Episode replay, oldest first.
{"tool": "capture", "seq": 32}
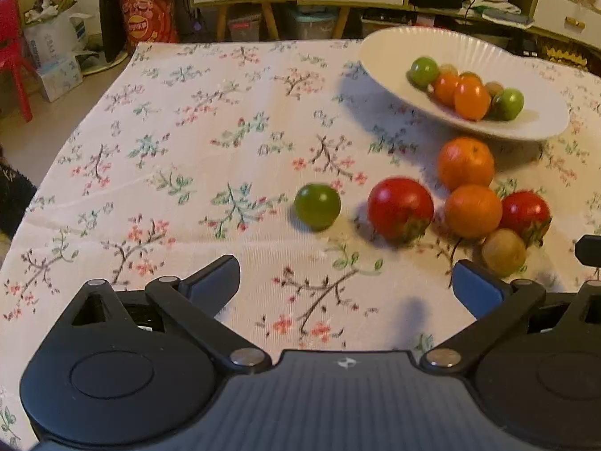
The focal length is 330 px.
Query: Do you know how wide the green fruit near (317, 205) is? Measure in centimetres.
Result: 2.8 cm
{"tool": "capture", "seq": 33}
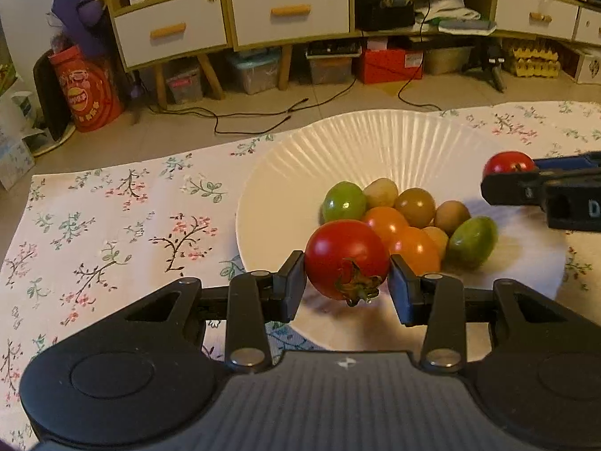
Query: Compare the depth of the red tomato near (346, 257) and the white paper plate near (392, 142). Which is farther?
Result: The white paper plate
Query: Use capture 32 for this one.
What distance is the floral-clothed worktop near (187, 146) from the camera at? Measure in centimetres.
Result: 24.4 cm
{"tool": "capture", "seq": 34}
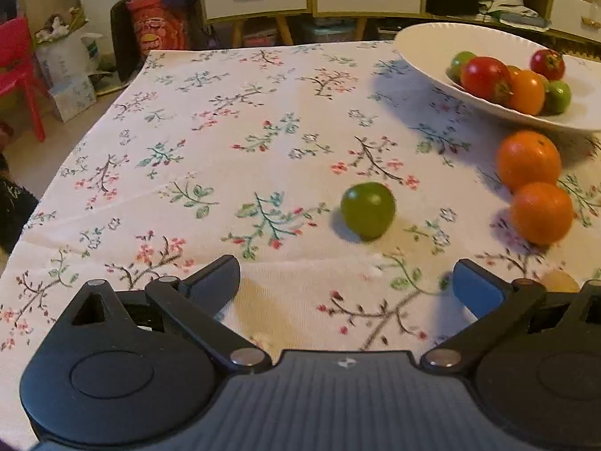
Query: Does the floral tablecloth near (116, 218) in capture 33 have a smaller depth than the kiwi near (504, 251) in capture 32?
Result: No
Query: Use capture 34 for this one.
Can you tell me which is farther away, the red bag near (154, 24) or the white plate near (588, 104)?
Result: The red bag
